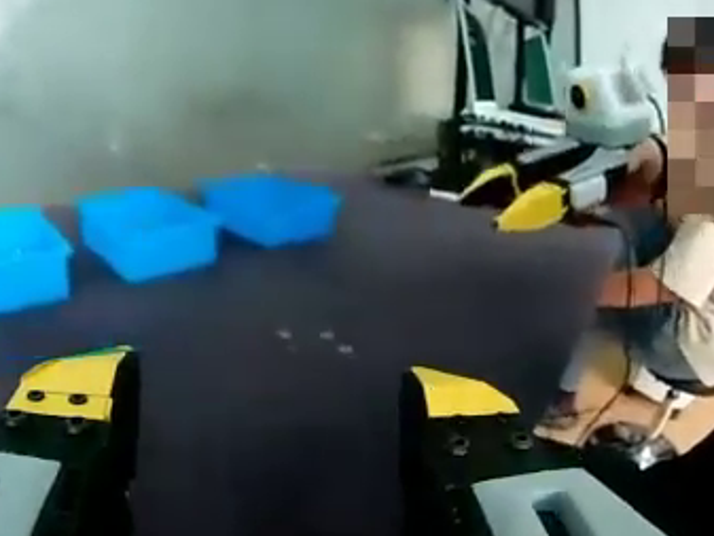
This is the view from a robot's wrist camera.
Prompt: Which is nearer to the camera, would you say: the point at 526,58 or the point at 77,174?
Response: The point at 77,174.

Prompt: Which is nearer to the camera, would you say: the point at 155,356 or the point at 528,246?
Response: The point at 155,356.

Prompt: Which is nearer to the camera, would you say: the point at 223,225 or the point at 75,431?
Response: The point at 75,431.

